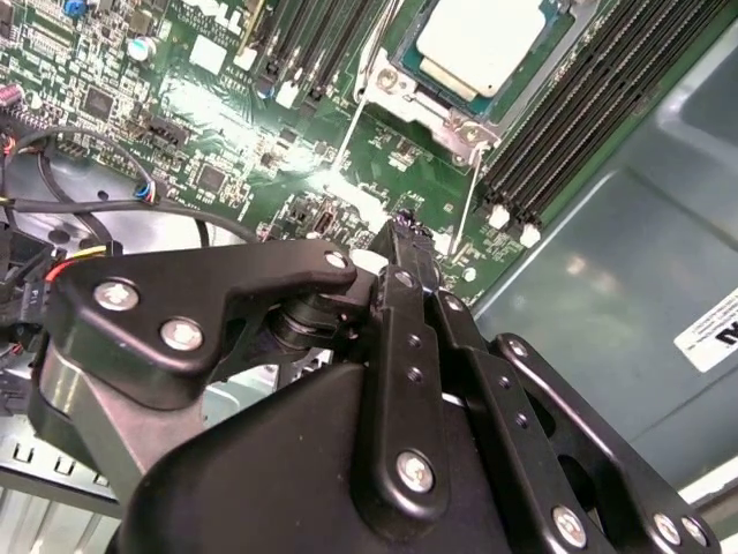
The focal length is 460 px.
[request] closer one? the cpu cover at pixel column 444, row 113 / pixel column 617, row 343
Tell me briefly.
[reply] I'd say pixel column 617, row 343.
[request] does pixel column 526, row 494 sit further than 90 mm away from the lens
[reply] no
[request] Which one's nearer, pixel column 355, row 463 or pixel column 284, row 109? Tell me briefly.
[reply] Pixel column 355, row 463, it seems.
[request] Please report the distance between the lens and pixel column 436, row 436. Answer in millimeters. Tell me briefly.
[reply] Roughly 72 mm from the viewpoint.
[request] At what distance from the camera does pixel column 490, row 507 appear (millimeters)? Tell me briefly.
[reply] The camera is 72 mm from pixel column 490, row 507.
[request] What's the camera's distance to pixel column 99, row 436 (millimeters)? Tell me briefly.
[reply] Roughly 65 mm from the viewpoint.
